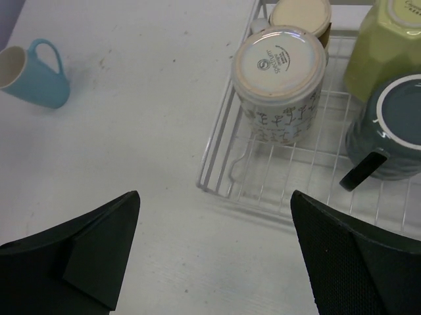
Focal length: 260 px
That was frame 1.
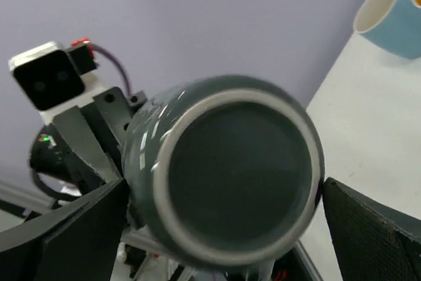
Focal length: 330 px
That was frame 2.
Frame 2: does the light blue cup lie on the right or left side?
Right.
